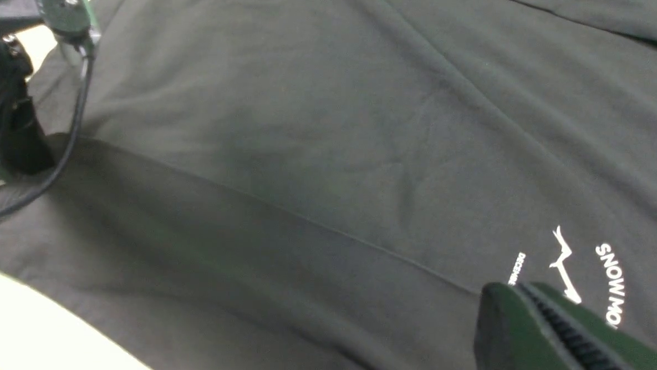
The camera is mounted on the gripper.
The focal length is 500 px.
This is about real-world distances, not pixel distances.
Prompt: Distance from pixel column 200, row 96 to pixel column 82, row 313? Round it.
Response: 0.19 m

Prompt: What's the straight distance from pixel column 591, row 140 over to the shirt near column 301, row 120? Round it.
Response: 0.23 m

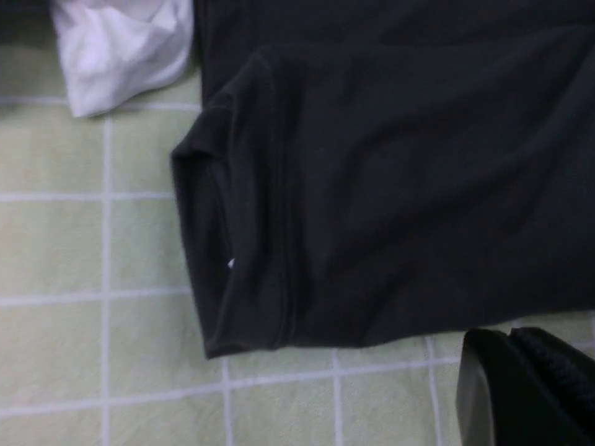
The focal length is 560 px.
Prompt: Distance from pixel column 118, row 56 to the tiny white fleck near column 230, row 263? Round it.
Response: 0.09 m

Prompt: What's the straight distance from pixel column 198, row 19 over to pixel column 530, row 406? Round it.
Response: 0.22 m

